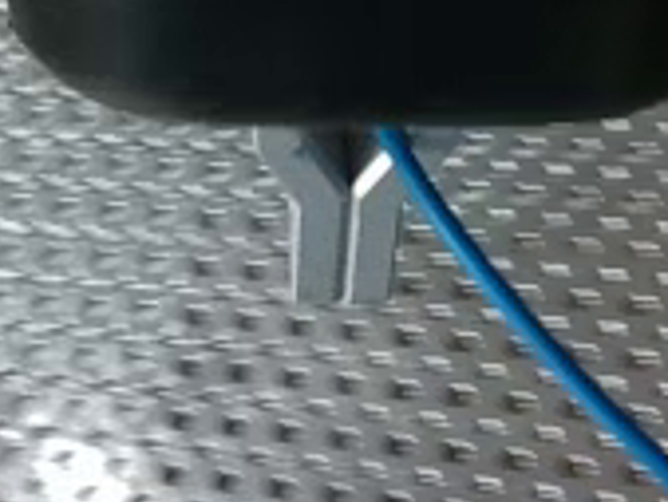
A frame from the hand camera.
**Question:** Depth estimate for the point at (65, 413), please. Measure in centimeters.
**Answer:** About 44.6 cm.

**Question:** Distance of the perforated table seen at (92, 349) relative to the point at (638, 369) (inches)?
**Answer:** approx 7.8 in

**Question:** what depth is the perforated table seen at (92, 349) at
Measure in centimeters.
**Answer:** About 45.4 cm.

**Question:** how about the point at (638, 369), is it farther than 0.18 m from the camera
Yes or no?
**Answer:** yes

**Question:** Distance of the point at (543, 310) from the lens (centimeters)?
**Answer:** Estimated at 43.9 cm.

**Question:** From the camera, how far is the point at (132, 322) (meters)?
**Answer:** 0.456 m, roughly.

